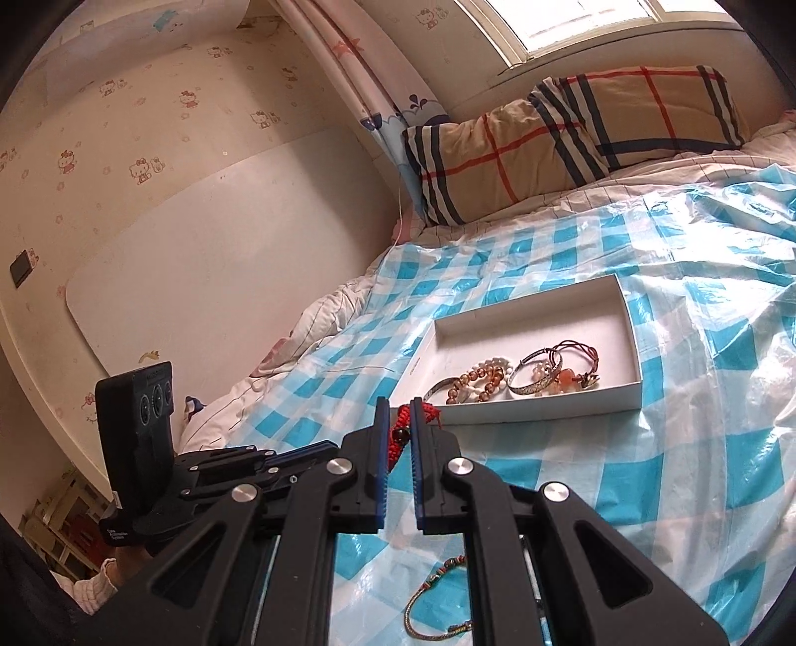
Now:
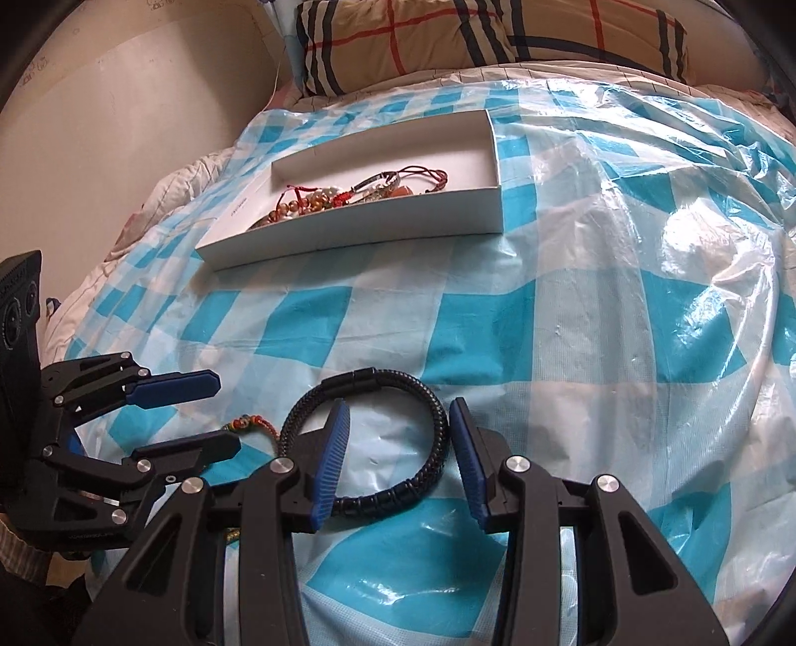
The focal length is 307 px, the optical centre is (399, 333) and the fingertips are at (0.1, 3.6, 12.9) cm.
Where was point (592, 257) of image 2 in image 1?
[697, 432]
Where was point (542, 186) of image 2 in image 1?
[666, 359]
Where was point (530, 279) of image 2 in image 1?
[660, 451]
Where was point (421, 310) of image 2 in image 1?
[590, 477]
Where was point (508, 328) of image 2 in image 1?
[646, 487]
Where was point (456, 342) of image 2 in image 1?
[614, 497]
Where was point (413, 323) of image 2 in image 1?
[586, 486]
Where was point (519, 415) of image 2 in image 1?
[648, 540]
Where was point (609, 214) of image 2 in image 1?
[710, 393]
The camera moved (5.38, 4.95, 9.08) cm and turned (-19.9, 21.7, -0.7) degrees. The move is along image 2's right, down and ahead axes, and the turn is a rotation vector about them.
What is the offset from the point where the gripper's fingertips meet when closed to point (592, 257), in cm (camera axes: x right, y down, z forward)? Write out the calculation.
In image 1: (697, 432)
Lens distortion: too large to triangulate
Depth: about 12.6 cm
Right of the camera: about 9.5 cm
Down from the camera: about -3.7 cm
From the fingertips = (right, down, depth) - fingertips = (9.5, -3.7, 12.6) - (0.1, 3.6, 12.9) = (9.4, -7.3, -0.3) cm
If I closed now, would that point be between the fingertips? no
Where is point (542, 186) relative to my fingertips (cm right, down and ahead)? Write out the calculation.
In image 1: (666, 359)
Lens distortion: too large to triangulate
Depth: about 18.9 cm
Right of the camera: about 10.4 cm
Down from the camera: about -10.8 cm
From the fingertips = (right, down, depth) - fingertips = (10.4, -10.8, 18.9) - (0.1, 3.6, 12.9) = (10.3, -14.4, 6.0) cm
If I closed now, would that point be between the fingertips? no
